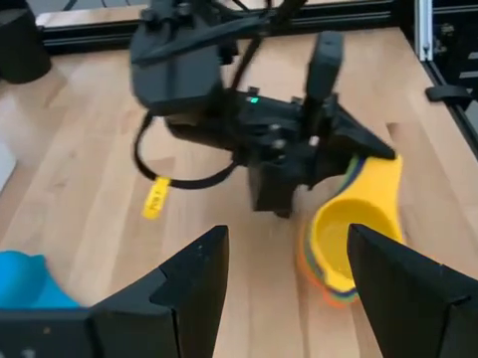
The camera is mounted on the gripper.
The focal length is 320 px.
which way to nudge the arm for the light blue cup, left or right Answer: left
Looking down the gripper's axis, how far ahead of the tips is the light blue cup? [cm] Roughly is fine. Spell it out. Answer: fifteen centimetres
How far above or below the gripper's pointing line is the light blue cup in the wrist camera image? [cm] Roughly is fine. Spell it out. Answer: down thirteen centimetres
